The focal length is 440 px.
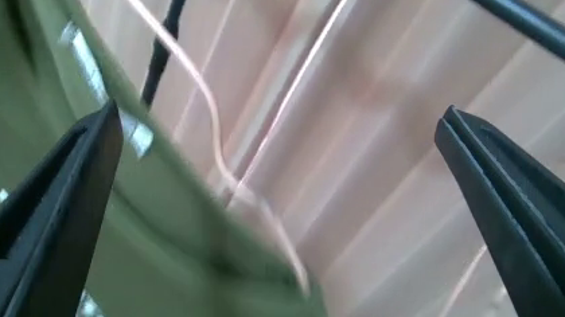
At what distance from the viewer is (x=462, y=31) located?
60.2cm

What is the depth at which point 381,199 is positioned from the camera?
80.0 cm

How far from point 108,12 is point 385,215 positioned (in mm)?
779

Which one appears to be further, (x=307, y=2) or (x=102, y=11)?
(x=102, y=11)

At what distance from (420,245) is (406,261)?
5.1 centimetres

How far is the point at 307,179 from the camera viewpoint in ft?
2.881

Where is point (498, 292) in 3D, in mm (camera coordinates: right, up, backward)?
(355, -220, -754)

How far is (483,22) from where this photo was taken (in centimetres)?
58.4

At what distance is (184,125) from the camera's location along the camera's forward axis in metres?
1.006

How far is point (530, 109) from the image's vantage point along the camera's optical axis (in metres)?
0.603

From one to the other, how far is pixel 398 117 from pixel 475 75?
0.131 m

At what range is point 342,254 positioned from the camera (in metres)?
0.915

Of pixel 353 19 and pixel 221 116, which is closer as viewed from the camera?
pixel 353 19

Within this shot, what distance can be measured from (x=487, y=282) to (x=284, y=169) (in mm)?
409

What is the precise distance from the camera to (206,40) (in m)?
0.852

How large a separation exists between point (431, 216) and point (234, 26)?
1.592ft

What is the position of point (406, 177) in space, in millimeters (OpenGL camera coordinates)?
(207, -32, -752)

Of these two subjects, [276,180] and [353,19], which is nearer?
[353,19]

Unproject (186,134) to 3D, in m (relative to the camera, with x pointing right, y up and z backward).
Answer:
(-0.228, 0.056, -1.018)

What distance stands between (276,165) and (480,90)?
16.44 inches

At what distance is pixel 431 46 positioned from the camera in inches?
24.92
